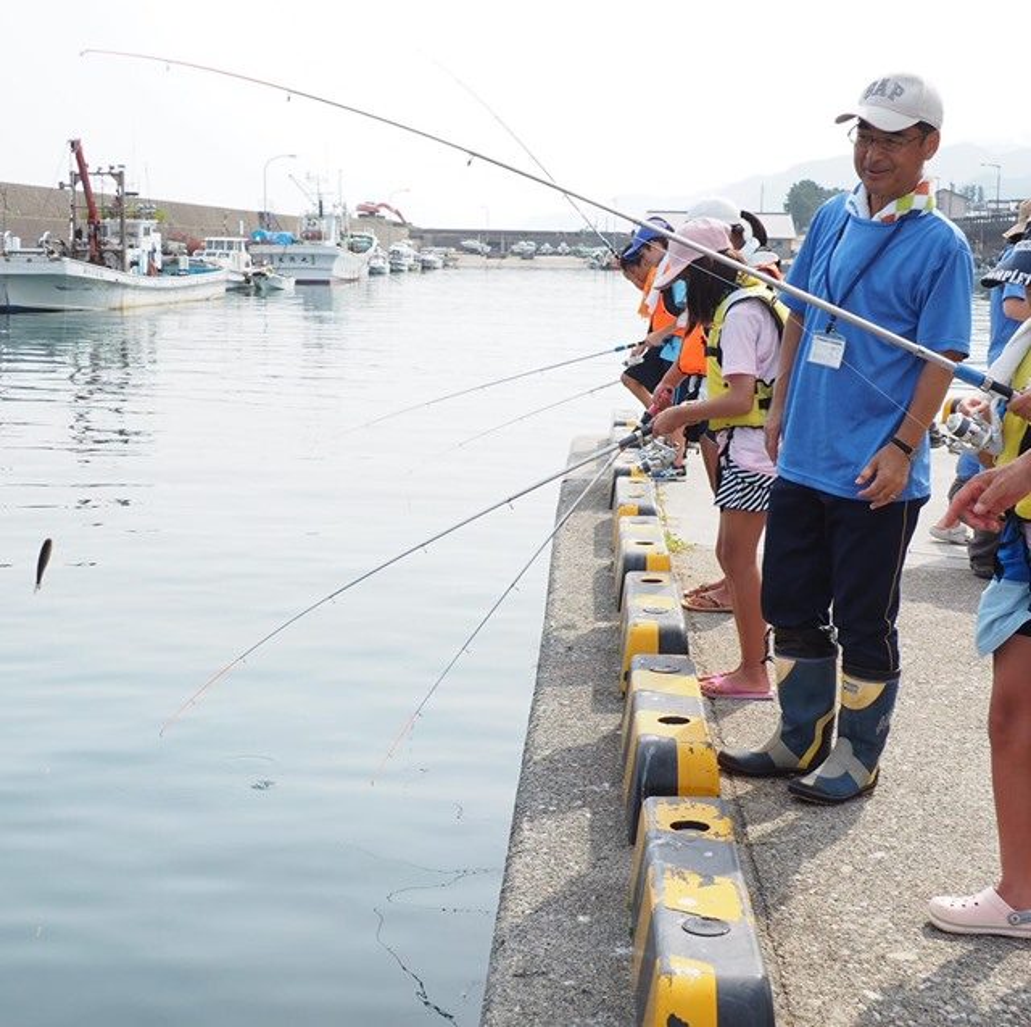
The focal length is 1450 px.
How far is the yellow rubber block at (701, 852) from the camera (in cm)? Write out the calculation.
Edge pixels: (720, 799), (634, 924)
True span ≈ 36.5 cm
Span in pixels = √((720 − 634)² + (924 − 799)²) = 152 px
Depth = focal length × true span ÷ span in pixels = 1450 × 36.5 ÷ 152 = 348.2 cm
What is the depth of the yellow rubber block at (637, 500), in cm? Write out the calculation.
Edge pixels: (611, 500), (656, 500)
True span ≈ 25.3 cm
Span in pixels = 656 − 611 = 45 px
Depth = focal length × true span ÷ span in pixels = 1450 × 25.3 ÷ 45 = 815.2 cm
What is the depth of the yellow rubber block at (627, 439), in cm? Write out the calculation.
Edge pixels: (614, 449), (644, 426)
True span ≈ 28.6 cm
Span in pixels = √((644 − 614)² + (449 − 426)²) = 38 px
Depth = focal length × true span ÷ span in pixels = 1450 × 28.6 ÷ 38 = 1091.3 cm
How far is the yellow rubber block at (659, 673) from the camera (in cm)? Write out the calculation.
Edge pixels: (628, 677), (697, 676)
True span ≈ 22.2 cm
Span in pixels = √((697 − 628)² + (677 − 676)²) = 69 px
Depth = focal length × true span ÷ span in pixels = 1450 × 22.2 ÷ 69 = 466.5 cm
